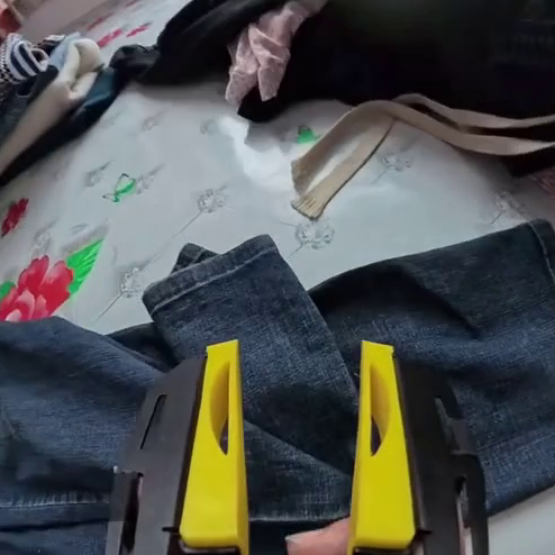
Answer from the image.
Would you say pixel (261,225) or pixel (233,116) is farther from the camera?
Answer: pixel (233,116)
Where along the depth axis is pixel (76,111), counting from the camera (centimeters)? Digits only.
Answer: 57
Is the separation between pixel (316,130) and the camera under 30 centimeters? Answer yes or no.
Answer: No
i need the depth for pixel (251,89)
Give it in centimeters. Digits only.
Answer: 40
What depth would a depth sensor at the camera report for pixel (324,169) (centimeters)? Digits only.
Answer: 37
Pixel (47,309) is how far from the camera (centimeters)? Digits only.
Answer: 40
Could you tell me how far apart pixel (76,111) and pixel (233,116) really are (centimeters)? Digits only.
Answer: 39
